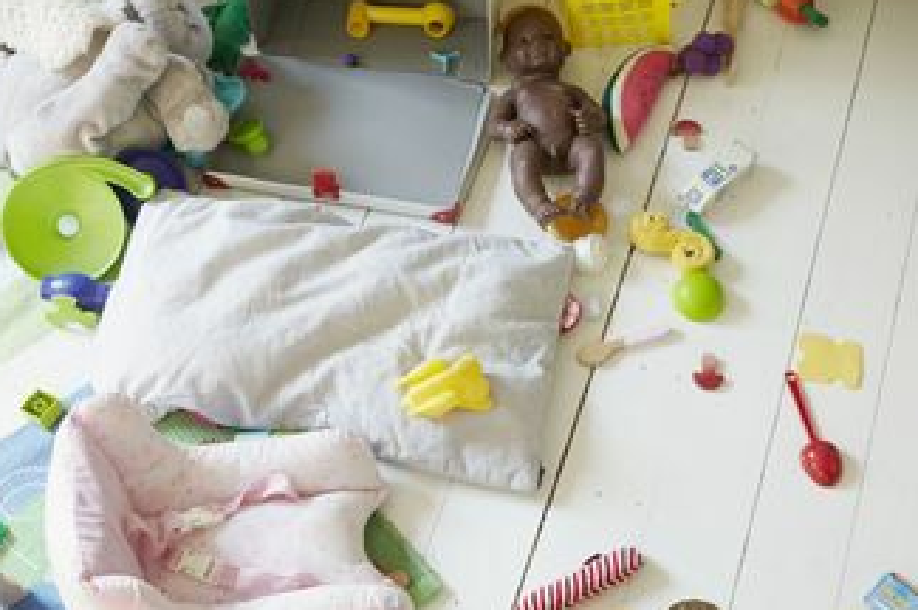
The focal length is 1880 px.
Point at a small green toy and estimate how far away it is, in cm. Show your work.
Pixel: (72, 216)
Endpoints: (7, 249), (151, 176)
Span in pixels = √((151 − 7)² + (249 − 176)²) = 161 px
True span ≈ 14.6 cm
Distance = focal length × true span / span in pixels = 1880 × 14.6 / 161 = 170.5 cm
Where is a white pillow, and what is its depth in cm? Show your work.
Pixel: (337, 326)
Endpoints: (111, 297), (552, 365)
Span in pixels = √((552 − 111)² + (365 − 297)²) = 446 px
True span ≈ 37.9 cm
Distance = focal length × true span / span in pixels = 1880 × 37.9 / 446 = 159.8 cm
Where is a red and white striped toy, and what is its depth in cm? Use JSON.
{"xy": [563, 600], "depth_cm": 150.2}
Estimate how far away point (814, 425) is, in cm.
158.8
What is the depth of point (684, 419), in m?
1.60
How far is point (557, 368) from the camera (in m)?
1.63
